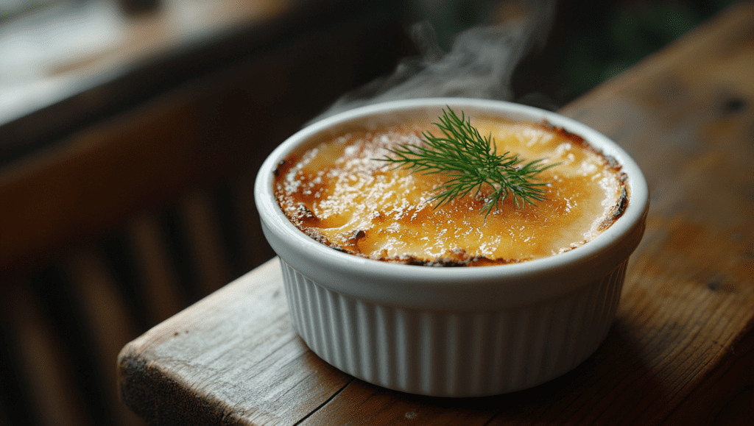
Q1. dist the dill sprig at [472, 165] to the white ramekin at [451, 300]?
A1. roughly 0.047m

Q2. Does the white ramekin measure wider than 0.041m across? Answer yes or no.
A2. yes

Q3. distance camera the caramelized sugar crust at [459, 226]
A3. roughly 0.190m

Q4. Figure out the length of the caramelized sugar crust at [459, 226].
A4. roughly 0.092m

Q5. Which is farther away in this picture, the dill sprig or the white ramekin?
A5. the dill sprig

